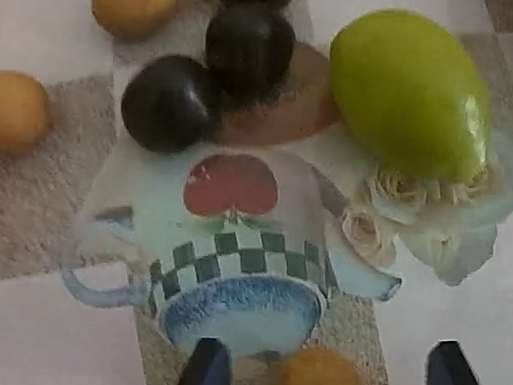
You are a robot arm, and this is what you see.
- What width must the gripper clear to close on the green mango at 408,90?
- I'd put it at 4.2 cm.
